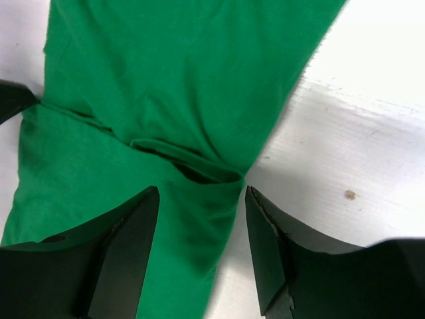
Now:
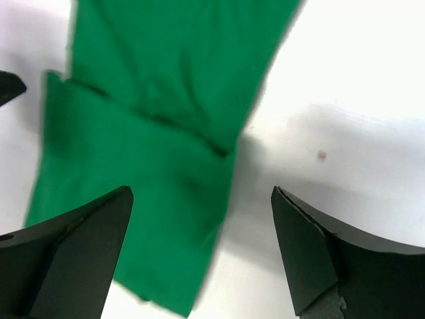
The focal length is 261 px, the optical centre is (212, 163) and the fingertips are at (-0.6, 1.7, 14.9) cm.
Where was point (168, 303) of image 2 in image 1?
out of view
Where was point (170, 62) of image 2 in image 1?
[172, 78]
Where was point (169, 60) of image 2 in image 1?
[171, 75]
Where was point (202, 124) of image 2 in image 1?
[210, 151]
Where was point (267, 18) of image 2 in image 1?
[298, 23]
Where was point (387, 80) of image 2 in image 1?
out of view
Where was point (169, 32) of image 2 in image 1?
[171, 40]
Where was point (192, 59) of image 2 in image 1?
[201, 74]
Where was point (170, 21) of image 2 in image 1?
[174, 26]
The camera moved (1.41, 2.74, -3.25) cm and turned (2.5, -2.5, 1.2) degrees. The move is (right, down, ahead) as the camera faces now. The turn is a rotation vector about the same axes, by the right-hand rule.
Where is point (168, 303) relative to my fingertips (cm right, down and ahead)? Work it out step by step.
Same point in image 1: out of view, so can't triangulate
Estimated depth ≈ 26.3 cm
Right of the camera = (x − centre x) × depth ÷ focal length = (168 − 212) × 26.3 ÷ 261 = -4.4 cm
Down from the camera = (y − centre y) × depth ÷ focal length = (303 − 163) × 26.3 ÷ 261 = 14.1 cm
From the fingertips = (right, down, depth) − fingertips = (-4.4, 14.1, 26.3) − (-0.6, 1.7, 14.9) = (-3.8, 12.4, 11.4) cm
Between the fingers? no
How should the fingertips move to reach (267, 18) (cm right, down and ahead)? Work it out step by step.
Same point in image 1: (298, 23)
Lens distortion: small
Corrected for the turn = (298, 23) rotated by (-2.5, 2.5, -1.2) degrees = (306, 34)
Disparity in x = 306 − 267 = 39 px
Pixels from centre = 306 − 212 = 94 px
Depth = (focal length × move right − pixels from centre × move ahead) ÷ disparity = (261 × 1.41 − 94 × (-3.25)) ÷ 39 = (368.01 − (-305.5)) ÷ 39 = 673.51 ÷ 39 = 17.3 cm
Right of the camera = (x − centre x) × depth ÷ focal length = (267 − 212) × 17.3 ÷ 261 = 3.6 cm
Down from the camera = (y − centre y) × depth ÷ focal length = (18 − 163) × 17.3 ÷ 261 = -9.6 cm
From the fingertips = (right, down, depth) − fingertips = (3.6, -9.6, 17.3) − (-0.6, 1.7, 14.9) = (4.2, -11.3, 2.4) cm
Between the fingers? no
